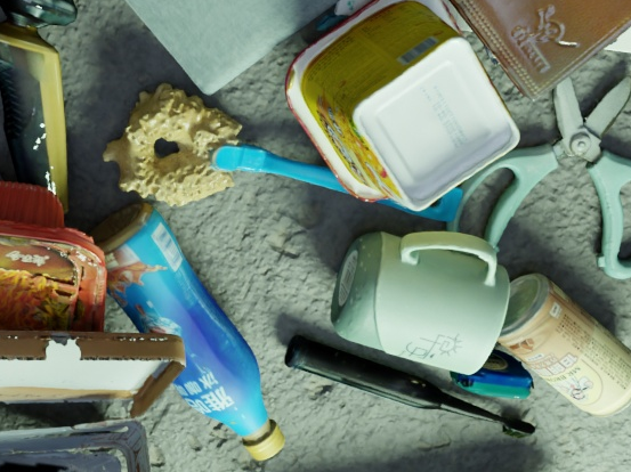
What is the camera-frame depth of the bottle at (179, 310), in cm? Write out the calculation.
Edges: (110, 216), (273, 457)
True span parallel to the image plane ≈ 21.5 cm
Span in the image = √((273 - 110)² + (457 - 216)²) = 291 px
Focal length ≈ 1050 px
Distance from the camera = focal length · true span / span in the image = 1050 · 21.5 / 291 = 77.6 cm
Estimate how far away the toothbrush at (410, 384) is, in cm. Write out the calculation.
Edges: (286, 348), (534, 430)
True span parallel to the image plane ≈ 20.4 cm
Span in the image = √((534 - 286)² + (430 - 348)²) = 261 px
Distance from the camera = focal length · true span / span in the image = 1050 · 20.4 / 261 = 82.1 cm
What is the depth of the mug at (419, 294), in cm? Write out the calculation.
Edges: (331, 300), (509, 300)
True span parallel to the image plane ≈ 12.6 cm
Span in the image = 509 - 331 = 178 px
Distance from the camera = focal length · true span / span in the image = 1050 · 12.6 / 178 = 74.3 cm
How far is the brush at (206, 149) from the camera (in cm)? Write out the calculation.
Edges: (136, 103), (454, 219)
True span parallel to the image plane ≈ 23.5 cm
Span in the image = √((454 - 136)² + (219 - 103)²) = 338 px
Distance from the camera = focal length · true span / span in the image = 1050 · 23.5 / 338 = 73.0 cm
